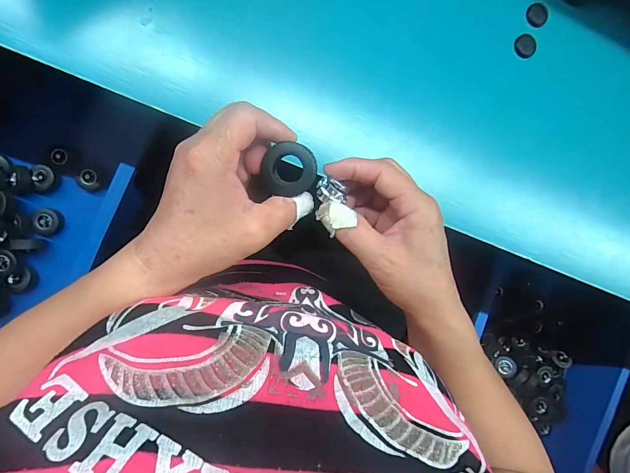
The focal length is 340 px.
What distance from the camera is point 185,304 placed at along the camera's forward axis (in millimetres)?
216

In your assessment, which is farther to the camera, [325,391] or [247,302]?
[247,302]

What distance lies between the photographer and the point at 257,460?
0.469 ft

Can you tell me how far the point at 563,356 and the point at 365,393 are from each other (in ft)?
2.026

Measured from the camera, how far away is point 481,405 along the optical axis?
0.904ft

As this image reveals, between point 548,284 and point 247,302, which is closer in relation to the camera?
point 247,302

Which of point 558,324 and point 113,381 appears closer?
point 113,381

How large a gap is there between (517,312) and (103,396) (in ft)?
2.196

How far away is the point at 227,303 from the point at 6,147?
0.513 meters

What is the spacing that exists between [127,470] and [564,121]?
494 mm

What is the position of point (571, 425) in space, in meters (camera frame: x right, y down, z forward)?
(0.468, 0.344, 0.621)

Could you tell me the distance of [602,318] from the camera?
0.615 meters

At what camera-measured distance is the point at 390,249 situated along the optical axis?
0.232 metres

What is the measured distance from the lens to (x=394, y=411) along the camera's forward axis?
18.4cm

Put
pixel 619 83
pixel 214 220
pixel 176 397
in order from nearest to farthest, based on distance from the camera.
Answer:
pixel 176 397
pixel 214 220
pixel 619 83

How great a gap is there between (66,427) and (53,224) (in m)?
0.435

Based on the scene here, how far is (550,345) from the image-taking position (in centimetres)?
62.8

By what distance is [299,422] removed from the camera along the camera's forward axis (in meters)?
0.164

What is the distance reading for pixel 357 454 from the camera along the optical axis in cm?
15.8

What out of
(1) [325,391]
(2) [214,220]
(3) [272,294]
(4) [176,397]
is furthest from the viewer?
(3) [272,294]

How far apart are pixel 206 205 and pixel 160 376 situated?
9.6cm

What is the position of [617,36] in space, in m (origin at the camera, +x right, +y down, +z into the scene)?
(0.324, -0.214, 0.364)

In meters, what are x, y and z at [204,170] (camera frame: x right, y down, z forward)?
(-0.065, -0.039, 0.201)
